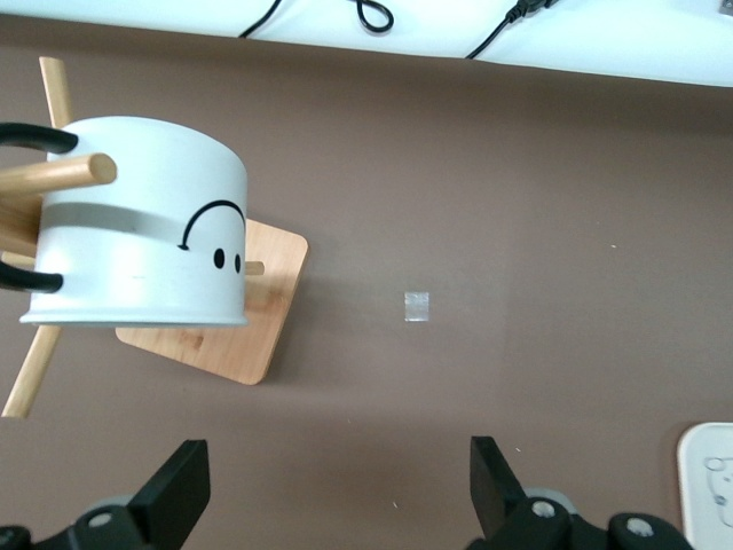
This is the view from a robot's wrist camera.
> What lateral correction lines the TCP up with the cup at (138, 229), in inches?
Roughly 3.2 in to the left.
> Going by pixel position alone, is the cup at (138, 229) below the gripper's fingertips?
No.
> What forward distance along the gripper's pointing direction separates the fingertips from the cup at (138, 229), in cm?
Something like 1.8 cm.
